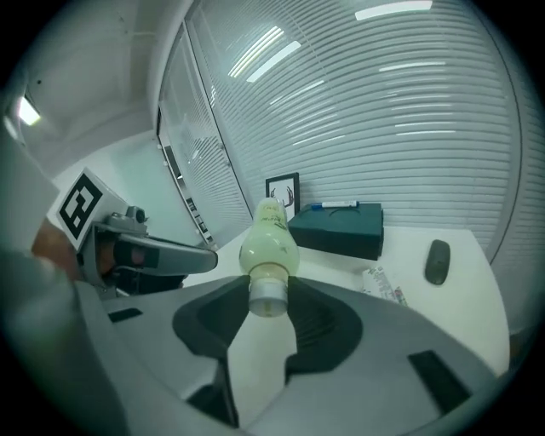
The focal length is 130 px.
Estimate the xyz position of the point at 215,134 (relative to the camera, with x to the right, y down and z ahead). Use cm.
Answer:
(-32.0, -45.3, 61.4)

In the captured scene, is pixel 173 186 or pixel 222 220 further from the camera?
pixel 173 186

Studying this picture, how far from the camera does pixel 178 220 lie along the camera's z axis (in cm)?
201.4

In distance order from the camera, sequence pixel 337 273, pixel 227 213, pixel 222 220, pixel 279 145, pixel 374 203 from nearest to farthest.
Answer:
1. pixel 337 273
2. pixel 374 203
3. pixel 279 145
4. pixel 227 213
5. pixel 222 220

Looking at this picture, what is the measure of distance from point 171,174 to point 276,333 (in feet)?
8.490

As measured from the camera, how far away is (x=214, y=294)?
0.061 meters

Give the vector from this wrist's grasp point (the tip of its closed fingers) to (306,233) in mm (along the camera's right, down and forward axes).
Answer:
(92, -8, 212)

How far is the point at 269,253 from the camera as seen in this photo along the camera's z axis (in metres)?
0.113

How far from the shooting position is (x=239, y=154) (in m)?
0.572

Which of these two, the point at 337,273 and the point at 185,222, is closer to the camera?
the point at 337,273

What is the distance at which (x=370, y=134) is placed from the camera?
0.245m

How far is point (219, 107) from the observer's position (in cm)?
49.9

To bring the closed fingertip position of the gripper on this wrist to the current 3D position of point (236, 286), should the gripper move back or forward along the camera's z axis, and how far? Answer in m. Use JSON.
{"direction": "back", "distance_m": 0.027}

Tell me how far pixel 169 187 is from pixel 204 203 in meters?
1.341

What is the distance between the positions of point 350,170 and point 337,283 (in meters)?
0.294

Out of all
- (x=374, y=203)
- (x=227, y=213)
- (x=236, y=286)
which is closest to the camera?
(x=236, y=286)

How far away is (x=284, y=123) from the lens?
37.1 cm

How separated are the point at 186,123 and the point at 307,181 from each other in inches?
41.95

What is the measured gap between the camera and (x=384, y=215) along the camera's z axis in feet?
0.986

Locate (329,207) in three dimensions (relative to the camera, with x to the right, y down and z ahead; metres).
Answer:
(0.167, -0.026, 0.357)

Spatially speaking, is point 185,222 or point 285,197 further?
point 185,222

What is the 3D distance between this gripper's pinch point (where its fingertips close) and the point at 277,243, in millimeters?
31

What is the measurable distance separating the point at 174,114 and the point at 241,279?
60.19 inches

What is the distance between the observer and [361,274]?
21.0 cm

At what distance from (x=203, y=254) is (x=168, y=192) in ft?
8.140

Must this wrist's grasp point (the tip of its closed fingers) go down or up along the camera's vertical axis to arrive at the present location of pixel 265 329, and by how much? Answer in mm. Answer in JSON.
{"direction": "down", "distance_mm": 152}

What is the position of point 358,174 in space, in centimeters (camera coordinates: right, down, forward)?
(23.9, -11.5, 31.3)
